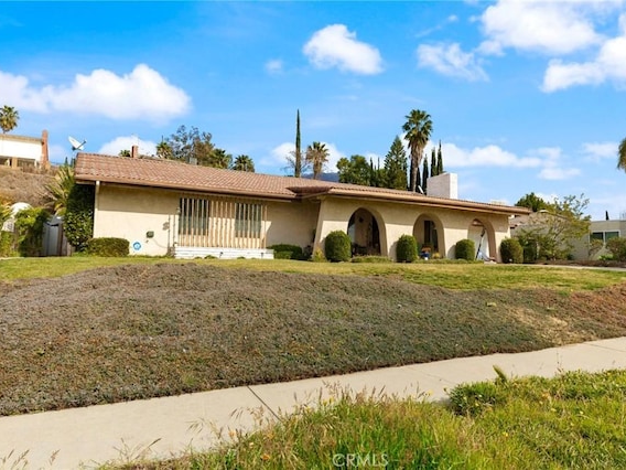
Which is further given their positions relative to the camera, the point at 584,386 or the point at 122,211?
the point at 122,211

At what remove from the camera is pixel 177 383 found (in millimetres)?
4288

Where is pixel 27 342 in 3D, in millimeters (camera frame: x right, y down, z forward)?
(-3262, 1226, 4709)

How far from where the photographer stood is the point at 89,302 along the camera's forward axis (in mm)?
6077

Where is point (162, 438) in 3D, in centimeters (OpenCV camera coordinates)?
(-117, 157, 319)

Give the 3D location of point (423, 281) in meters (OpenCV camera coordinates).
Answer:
(3.00, 1.27, 11.09)

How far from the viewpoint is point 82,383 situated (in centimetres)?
409

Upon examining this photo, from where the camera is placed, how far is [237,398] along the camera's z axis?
4.12 meters

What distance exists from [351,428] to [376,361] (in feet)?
8.62

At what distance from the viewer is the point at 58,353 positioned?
453cm

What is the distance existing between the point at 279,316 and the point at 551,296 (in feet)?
23.3

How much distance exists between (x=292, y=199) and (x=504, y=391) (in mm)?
15399

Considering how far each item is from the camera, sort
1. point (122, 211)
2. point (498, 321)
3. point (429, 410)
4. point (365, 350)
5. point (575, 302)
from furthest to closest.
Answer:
point (122, 211) → point (575, 302) → point (498, 321) → point (365, 350) → point (429, 410)

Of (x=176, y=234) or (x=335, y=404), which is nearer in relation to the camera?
(x=335, y=404)

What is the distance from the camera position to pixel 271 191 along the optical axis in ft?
61.7

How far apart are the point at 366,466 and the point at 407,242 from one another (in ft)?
58.0

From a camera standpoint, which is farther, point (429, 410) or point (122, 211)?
point (122, 211)

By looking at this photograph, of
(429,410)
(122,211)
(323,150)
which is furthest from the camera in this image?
(323,150)

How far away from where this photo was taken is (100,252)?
15187 mm

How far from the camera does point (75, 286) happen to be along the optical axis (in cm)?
757

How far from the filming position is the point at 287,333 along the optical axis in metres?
5.71

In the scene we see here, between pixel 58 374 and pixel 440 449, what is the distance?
12.3ft

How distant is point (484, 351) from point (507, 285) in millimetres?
5660
